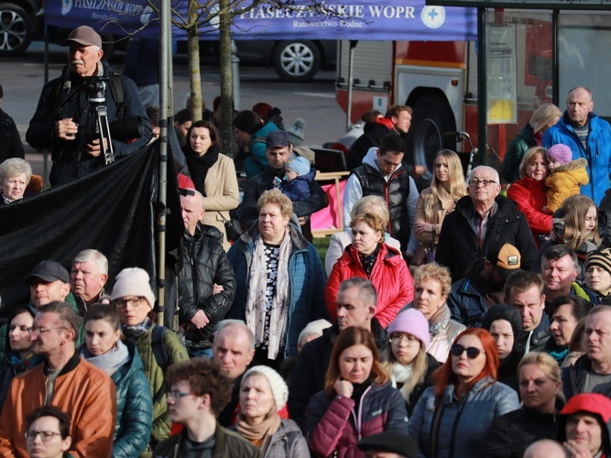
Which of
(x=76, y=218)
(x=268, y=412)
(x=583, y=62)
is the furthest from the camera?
(x=583, y=62)

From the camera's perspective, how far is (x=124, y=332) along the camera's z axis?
1557 centimetres

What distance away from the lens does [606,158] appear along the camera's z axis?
23888 millimetres

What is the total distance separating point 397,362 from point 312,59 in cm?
4327

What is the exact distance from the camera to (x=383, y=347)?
15409 millimetres

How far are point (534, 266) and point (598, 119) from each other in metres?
5.12

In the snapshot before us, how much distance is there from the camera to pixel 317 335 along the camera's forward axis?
53.6ft

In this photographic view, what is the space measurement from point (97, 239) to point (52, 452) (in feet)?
15.0

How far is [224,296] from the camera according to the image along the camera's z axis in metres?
18.1

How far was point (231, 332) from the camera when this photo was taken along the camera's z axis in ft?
48.4

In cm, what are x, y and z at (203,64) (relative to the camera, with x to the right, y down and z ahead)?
(-245, -397, 6280)

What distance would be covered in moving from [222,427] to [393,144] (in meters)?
9.16

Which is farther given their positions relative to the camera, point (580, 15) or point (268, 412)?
point (580, 15)

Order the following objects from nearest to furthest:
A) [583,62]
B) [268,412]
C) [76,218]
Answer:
1. [268,412]
2. [76,218]
3. [583,62]

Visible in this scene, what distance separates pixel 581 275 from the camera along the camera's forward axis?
18697 mm

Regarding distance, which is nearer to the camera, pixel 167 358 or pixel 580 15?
pixel 167 358

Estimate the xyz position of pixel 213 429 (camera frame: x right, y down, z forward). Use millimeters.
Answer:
(-451, 985, 12803)

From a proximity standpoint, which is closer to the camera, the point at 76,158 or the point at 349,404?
the point at 349,404

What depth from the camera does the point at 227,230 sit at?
22575 millimetres

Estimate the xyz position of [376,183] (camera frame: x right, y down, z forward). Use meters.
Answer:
(0.61, -0.38, 22.08)

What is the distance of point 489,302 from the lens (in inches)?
709

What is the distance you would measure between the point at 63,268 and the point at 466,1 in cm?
1057

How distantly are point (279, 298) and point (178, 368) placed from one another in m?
5.30
